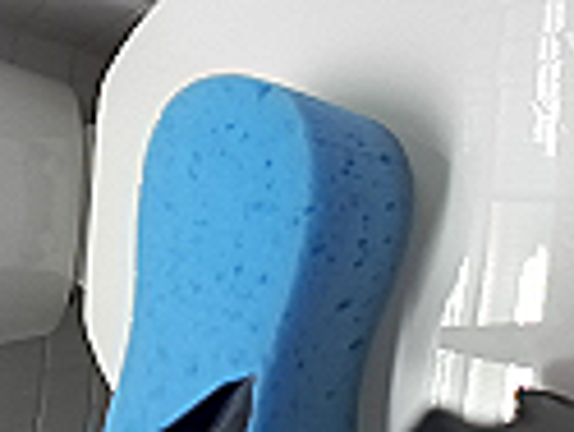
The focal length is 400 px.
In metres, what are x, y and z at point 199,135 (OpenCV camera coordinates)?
(-0.034, -0.032, 0.162)

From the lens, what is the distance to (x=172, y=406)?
16.1 cm

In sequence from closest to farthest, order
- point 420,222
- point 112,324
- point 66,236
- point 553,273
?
point 553,273 < point 420,222 < point 112,324 < point 66,236

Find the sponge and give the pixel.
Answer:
[259,255]

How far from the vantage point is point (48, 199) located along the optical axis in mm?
490

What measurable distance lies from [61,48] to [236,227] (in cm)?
63.7

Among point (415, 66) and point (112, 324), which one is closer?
point (415, 66)

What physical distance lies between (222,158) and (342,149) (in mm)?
46

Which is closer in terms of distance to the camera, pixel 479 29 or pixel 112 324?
pixel 479 29

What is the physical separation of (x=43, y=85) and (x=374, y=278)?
1.728 ft

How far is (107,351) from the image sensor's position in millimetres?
395

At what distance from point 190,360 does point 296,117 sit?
100mm

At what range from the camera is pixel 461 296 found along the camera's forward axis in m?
0.14

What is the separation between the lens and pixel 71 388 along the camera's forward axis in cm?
66.5

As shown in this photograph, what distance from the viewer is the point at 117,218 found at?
399 mm

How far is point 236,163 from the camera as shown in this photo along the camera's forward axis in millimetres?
147

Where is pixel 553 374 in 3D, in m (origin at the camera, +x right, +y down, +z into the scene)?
(0.085, 0.051, 0.122)

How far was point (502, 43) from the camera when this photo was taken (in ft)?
0.47
